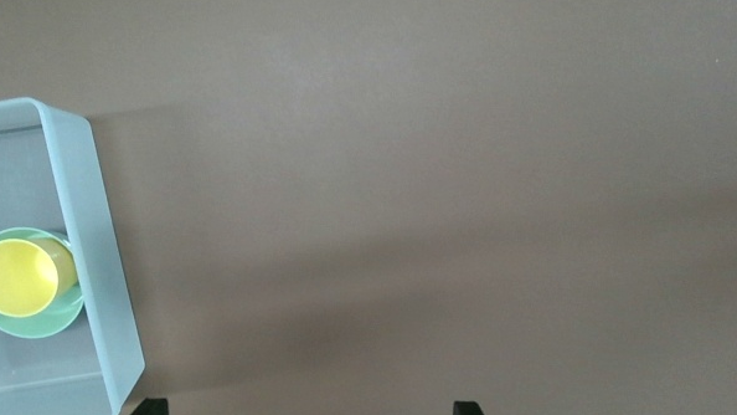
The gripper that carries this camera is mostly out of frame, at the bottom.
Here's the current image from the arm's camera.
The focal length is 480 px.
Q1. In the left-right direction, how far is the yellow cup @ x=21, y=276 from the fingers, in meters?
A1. My estimate is 0.309 meters to the left.

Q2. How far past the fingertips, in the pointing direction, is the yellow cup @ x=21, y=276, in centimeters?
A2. Around 30.7 centimeters forward.

